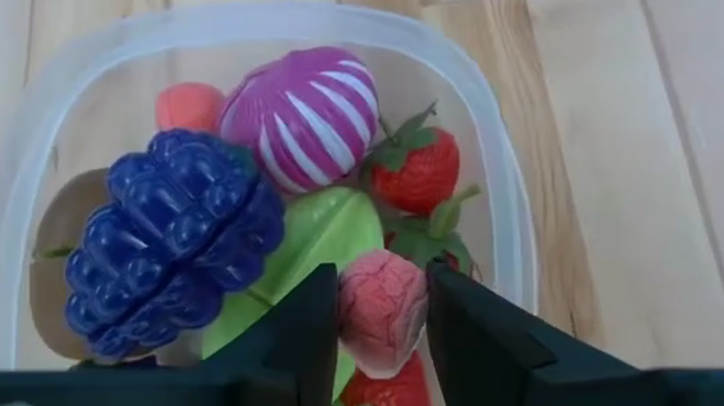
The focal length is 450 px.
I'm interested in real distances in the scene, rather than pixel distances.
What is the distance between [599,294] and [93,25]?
249mm

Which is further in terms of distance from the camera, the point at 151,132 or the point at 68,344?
the point at 151,132

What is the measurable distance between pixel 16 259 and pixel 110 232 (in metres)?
0.126

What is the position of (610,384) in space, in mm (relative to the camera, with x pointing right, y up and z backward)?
(23, -17, -43)

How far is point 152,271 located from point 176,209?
16 mm

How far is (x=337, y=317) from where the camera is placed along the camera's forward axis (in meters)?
0.093

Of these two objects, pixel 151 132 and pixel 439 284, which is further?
pixel 151 132

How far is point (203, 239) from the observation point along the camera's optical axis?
0.106m

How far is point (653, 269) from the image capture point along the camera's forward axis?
17.1 centimetres

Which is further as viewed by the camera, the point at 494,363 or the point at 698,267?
the point at 698,267

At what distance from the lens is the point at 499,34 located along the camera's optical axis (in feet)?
0.630

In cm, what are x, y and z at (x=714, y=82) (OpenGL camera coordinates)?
(13.7, 4.7, -18.2)

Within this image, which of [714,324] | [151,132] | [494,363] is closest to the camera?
[494,363]

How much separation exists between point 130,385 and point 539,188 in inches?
6.72

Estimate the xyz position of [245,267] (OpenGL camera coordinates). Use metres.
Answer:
(-0.030, -0.017, -0.115)

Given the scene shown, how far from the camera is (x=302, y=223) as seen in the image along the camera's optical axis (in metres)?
0.137

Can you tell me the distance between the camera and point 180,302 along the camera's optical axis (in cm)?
10.8

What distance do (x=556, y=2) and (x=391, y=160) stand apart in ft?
0.357

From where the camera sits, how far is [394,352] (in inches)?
3.81

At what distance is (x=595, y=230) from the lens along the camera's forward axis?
175mm

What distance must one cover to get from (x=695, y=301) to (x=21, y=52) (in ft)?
1.011

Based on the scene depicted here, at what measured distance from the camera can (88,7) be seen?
210 mm

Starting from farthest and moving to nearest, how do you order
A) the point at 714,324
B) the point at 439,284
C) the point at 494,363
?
the point at 714,324, the point at 439,284, the point at 494,363
